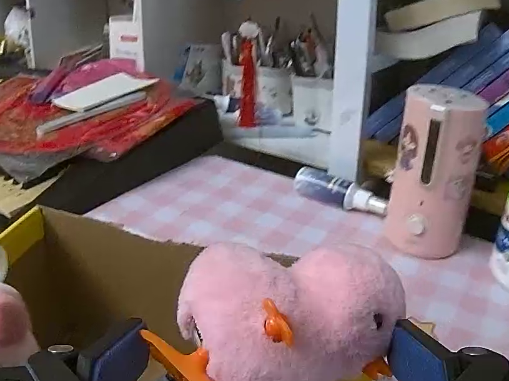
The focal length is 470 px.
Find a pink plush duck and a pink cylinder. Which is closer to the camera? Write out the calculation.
Pink plush duck: pixel (300, 325), depth: about 12.2 cm
Pink cylinder: pixel (436, 170), depth: about 41.8 cm
Depths: 12.2 < 41.8
Closer to the camera: pink plush duck
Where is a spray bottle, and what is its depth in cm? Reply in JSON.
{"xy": [338, 189], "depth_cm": 54.1}
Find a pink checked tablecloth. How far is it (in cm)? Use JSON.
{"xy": [256, 201], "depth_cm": 56.5}
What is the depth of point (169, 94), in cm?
68.8
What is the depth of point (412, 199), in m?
0.448
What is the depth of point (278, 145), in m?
0.716
